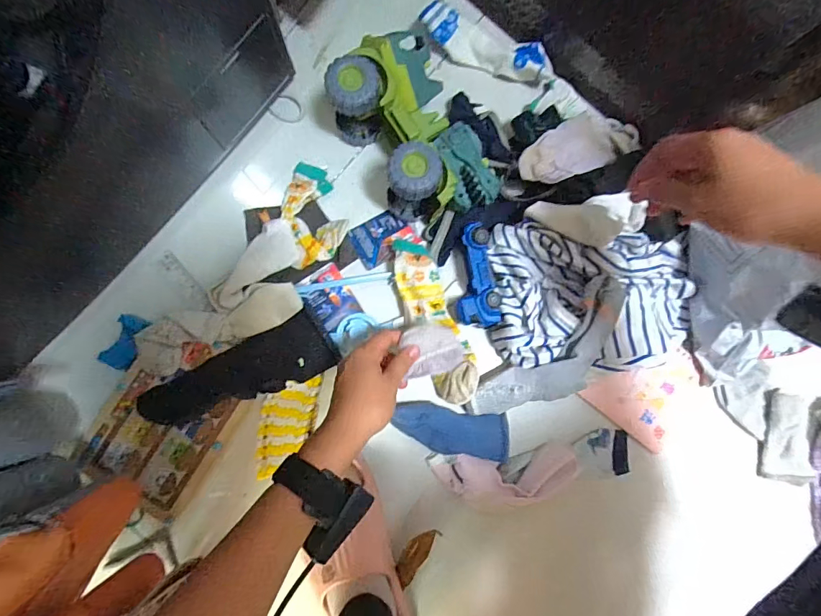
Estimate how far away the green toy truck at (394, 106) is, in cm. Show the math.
Opposite edges: (364, 36), (472, 208)
Physical span ≈ 24.2 cm
Span in pixels = √((472 - 364)² + (208 - 36)²) = 203 px
Focal length ≈ 410 px
Depth = focal length × physical span / span in pixels = 410 × 24.2 / 203 = 48.9 cm
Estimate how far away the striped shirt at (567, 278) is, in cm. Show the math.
Opposite edges: (496, 290), (696, 290)
Physical span ≈ 24.5 cm
Span in pixels = 696 - 496 = 200 px
Depth = focal length × physical span / span in pixels = 410 × 24.5 / 200 = 50.2 cm
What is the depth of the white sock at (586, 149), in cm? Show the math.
Opposite edges: (517, 168), (634, 126)
Physical span ≈ 15.7 cm
Span in pixels = √((634 - 517)² + (168 - 126)²) = 124 px
Depth = focal length × physical span / span in pixels = 410 × 15.7 / 124 = 51.9 cm
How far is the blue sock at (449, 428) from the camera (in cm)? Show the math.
Opposite edges: (390, 420), (509, 440)
Physical span ≈ 14.7 cm
Span in pixels = √((509 - 390)² + (440 - 420)²) = 121 px
Depth = focal length × physical span / span in pixels = 410 × 14.7 / 121 = 49.8 cm
